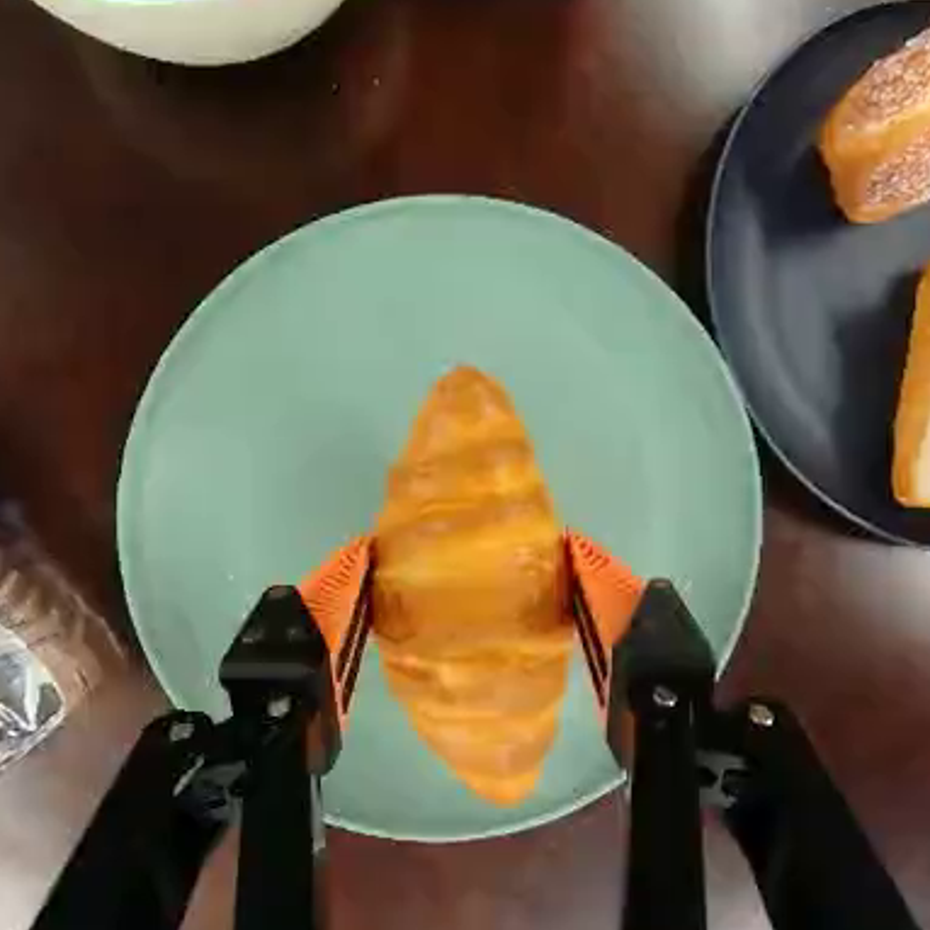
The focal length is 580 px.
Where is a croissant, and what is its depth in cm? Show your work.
Location: (469, 603)
Opposite edges: (448, 376), (489, 799)
Size in pixels = √((489 - 448)² + (799 - 376)²) = 425 px
Actual size ≈ 13.3 cm
Depth = focal length · actual size / size in pixels = 580 · 13.3 / 425 = 18.2 cm
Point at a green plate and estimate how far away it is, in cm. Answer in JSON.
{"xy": [287, 392], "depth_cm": 23.5}
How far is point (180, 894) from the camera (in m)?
0.11
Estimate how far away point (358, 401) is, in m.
0.24
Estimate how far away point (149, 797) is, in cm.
10.7
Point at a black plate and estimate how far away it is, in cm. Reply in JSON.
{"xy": [809, 287], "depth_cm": 26.4}
